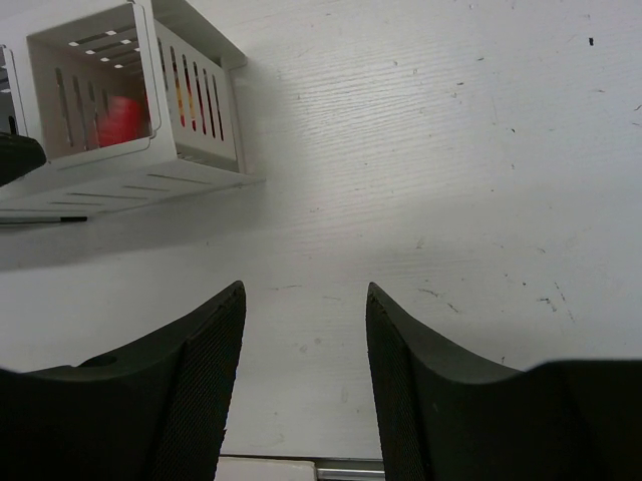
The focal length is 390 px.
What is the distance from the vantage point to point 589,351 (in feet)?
0.950

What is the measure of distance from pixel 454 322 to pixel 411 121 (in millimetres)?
161

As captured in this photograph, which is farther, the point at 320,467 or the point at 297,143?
the point at 320,467

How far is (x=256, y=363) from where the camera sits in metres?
0.355

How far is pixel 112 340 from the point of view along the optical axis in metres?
0.391

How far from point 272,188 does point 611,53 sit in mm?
266

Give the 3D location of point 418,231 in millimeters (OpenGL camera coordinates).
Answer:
(77, 11, -311)

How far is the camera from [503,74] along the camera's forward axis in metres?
0.287

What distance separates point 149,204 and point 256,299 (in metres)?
0.135

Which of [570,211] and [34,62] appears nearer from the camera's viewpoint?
[34,62]

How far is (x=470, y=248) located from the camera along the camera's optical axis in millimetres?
303

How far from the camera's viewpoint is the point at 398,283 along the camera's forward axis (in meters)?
0.319

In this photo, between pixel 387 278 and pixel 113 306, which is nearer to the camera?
pixel 387 278

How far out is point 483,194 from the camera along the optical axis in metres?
0.298

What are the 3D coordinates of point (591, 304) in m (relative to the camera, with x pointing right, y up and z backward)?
(0.199, -0.043, -0.286)

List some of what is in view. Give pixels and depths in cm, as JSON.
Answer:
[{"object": "white bin", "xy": [196, 99], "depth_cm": 25.9}]

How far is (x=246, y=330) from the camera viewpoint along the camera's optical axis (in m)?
0.355

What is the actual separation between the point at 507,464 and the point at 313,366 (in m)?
0.311
